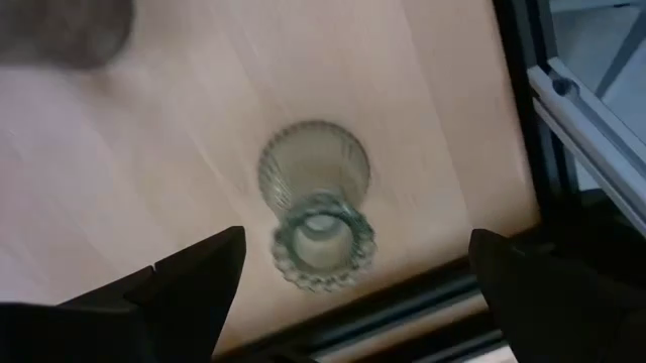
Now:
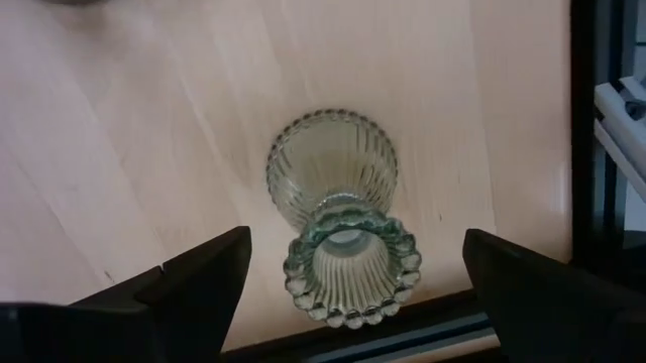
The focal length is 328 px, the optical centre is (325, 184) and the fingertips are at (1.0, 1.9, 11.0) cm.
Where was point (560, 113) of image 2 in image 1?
[503, 95]
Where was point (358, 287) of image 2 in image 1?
[334, 259]
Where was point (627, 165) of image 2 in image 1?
[566, 138]
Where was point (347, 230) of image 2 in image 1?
[315, 216]
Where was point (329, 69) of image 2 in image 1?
[298, 89]
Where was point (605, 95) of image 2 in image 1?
[536, 77]
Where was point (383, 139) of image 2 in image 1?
[351, 141]
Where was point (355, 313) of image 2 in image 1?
[332, 279]
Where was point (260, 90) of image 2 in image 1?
[245, 115]
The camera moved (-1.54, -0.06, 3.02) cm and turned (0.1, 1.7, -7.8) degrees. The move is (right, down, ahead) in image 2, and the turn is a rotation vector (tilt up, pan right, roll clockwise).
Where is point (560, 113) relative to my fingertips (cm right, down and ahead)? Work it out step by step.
In image 1: (503, 95)
Lens distortion: small
With the camera's turn undone = (503, 95) rotated by (-0.1, -1.7, 7.8) degrees = (501, 121)
Shift in x = 501 − 560 = -59 px
Pixels from centre = 501 − 325 = 176 px
Depth = (focal length × move right − pixels from centre × move ahead) / shift = (328 × (-1.54) − 176 × 3.02) / (-59) = (-505.12 − 531.52) / (-59) = -1036.64 / (-59) = 17.6 cm
Right of the camera ≈ 12.8 cm
Down from the camera ≈ -3.9 cm
From the fingertips = (right, down, depth) − fingertips = (12.8, -3.9, 17.6) − (1.0, 1.9, 11.0) = (11.8, -5.8, 6.6) cm
Would closing now pinch that exact spot? no
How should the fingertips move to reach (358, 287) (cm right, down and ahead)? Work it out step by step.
In image 1: (334, 259)
Lens distortion: small
With the camera's turn undone = (334, 259) rotated by (-0.1, -1.7, 7.8) degrees = (314, 259)
Shift in x = 314 − 358 = -44 px
Pixels from centre = 314 − 325 = -11 px
Depth = (focal length × move right − pixels from centre × move ahead) / shift = (328 × (-1.54) − (-11) × 3.02) / (-44) = (-505.12 − (-33.22)) / (-44) = -471.9 / (-44) = 10.7 cm
Right of the camera = (x − centre x) × depth / focal length = (358 − 325) × 10.7 / 328 = 1.1 cm
Down from the camera = (y − centre y) × depth / focal length = (287 − 184) × 10.7 / 328 = 3.4 cm
From the fingertips = (right, down, depth) − fingertips = (1.1, 3.4, 10.7) − (1.0, 1.9, 11.0) = (0.1, 1.5, -0.3) cm
Would closing now pinch that exact spot? maybe
